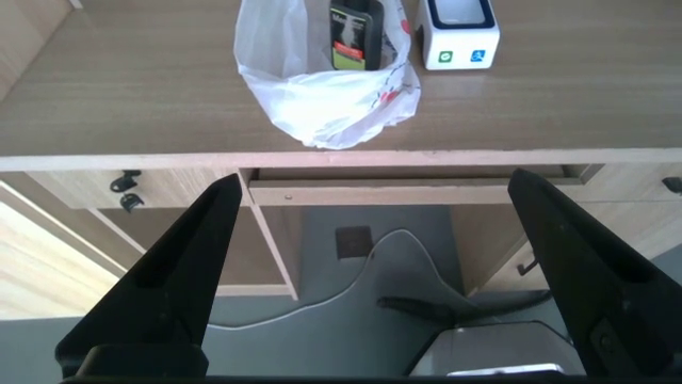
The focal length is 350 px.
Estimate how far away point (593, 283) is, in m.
0.086
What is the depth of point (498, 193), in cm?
52.0
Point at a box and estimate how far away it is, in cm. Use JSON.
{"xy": [458, 30], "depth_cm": 45.0}
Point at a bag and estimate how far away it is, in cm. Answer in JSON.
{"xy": [333, 107], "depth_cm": 37.0}
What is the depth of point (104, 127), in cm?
43.9
